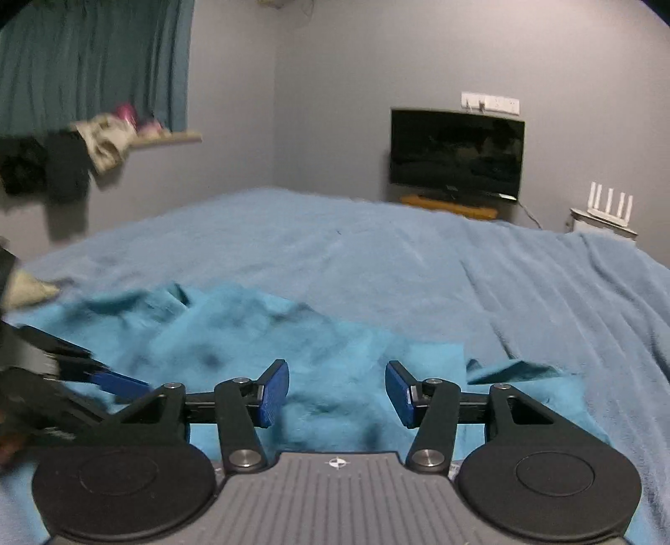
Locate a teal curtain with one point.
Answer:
[92, 59]

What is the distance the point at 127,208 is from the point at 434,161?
6.701 ft

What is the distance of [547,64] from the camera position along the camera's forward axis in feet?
3.88

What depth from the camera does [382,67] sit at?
1.68 metres

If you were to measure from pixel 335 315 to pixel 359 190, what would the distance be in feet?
6.08

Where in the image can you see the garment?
(260, 336)

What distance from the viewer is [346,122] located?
1.94 m

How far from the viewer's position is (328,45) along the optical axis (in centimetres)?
174.9

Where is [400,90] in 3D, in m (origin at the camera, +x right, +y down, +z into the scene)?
(0.425, -1.299, 1.699)

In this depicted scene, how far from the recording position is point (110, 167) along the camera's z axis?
4.894 ft

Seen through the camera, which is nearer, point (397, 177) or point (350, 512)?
point (350, 512)

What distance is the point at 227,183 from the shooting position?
2431mm

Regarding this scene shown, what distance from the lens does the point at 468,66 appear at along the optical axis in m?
1.44

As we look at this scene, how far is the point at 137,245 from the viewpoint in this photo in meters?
0.68

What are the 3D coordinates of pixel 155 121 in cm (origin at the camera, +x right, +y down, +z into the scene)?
(-130.6, -120.9, 172.5)

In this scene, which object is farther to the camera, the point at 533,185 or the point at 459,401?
the point at 533,185

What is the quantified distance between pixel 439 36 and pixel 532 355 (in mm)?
2079

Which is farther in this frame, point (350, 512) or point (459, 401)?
point (459, 401)

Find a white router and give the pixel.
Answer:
(609,206)

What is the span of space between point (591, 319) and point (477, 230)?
1.515 feet

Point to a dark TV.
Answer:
(457, 153)
